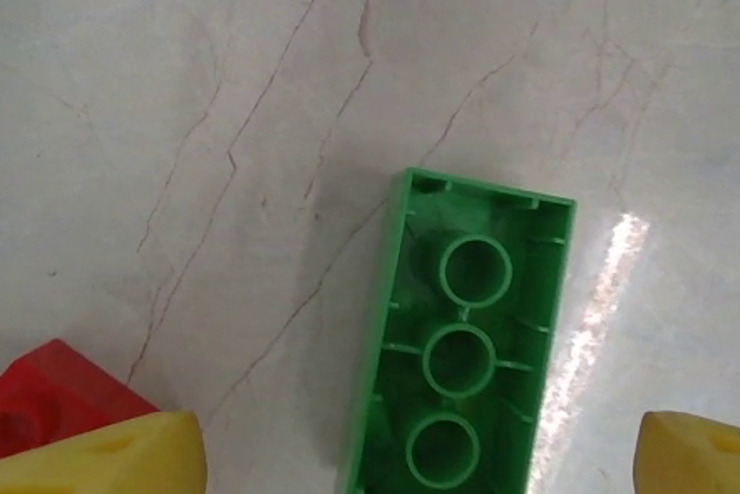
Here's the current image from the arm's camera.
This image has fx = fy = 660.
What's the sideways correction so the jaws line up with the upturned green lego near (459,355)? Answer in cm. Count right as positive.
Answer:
0.8
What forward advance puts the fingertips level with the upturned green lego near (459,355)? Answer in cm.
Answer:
3.0
